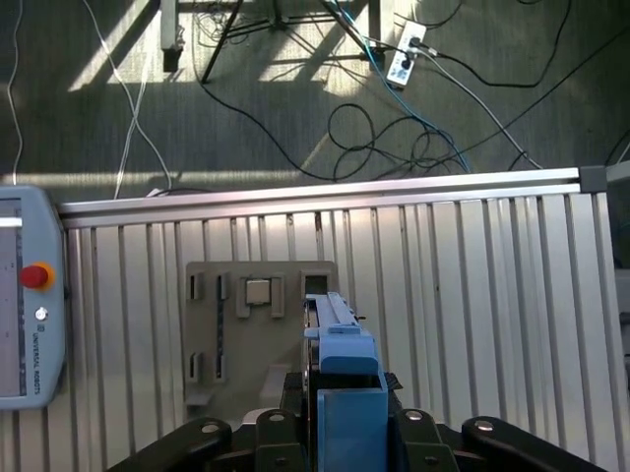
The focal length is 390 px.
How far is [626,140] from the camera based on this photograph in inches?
56.01

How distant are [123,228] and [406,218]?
1.317 feet

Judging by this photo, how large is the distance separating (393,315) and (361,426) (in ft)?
1.468

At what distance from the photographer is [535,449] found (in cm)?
10.0

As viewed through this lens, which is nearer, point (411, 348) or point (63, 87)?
point (411, 348)

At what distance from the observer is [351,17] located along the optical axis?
1.407 meters

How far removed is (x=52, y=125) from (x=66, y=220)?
1124 millimetres

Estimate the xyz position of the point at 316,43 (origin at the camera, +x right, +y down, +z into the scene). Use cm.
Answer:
(1.4, -72.3, 142.6)

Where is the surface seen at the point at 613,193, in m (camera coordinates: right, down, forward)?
(1.099, -0.172, 1.409)

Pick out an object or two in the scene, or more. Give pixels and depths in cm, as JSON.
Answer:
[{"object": "grey fixture plate", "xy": [221, 335], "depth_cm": 53.2}, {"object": "teach pendant", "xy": [25, 296], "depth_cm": 50.9}, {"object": "small silver chip", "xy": [258, 291], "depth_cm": 53.2}, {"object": "slatted table", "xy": [472, 296], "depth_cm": 55.1}]

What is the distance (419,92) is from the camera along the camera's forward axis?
4.676ft

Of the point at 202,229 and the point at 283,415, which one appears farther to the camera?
the point at 202,229

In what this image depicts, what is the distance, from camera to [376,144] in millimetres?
1416

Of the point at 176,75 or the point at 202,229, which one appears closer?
the point at 202,229

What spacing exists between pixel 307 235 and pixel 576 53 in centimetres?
149.2

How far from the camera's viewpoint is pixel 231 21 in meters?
1.309

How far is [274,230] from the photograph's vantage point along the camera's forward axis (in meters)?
0.554

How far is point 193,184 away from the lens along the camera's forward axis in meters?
1.402
